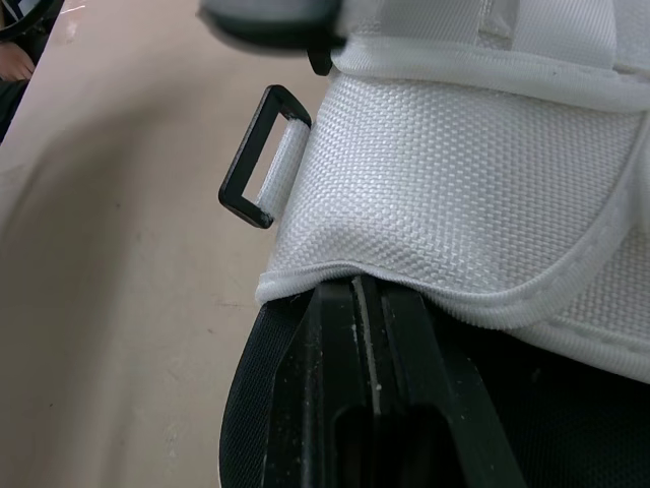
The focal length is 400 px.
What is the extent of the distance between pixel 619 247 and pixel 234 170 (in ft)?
0.28

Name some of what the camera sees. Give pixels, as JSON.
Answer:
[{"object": "black sole", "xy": [269, 407]}]

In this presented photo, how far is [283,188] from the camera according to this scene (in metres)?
0.10

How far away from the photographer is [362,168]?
7.8 centimetres

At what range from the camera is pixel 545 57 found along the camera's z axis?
76 millimetres

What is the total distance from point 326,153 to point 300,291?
0.098 feet

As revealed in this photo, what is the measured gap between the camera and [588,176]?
2.94 inches

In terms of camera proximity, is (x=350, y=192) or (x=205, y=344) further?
(x=205, y=344)

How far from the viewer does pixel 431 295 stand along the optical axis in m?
0.07

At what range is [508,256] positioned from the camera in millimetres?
68

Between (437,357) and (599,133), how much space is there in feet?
0.19

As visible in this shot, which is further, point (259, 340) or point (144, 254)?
point (144, 254)

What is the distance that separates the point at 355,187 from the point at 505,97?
0.110 feet

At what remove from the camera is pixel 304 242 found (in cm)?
8.0

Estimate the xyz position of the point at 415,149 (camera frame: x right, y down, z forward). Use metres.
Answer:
(0.017, -0.018, 0.075)

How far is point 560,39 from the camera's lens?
0.08 meters

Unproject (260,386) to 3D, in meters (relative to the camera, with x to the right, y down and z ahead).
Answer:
(-0.013, 0.030, 0.083)
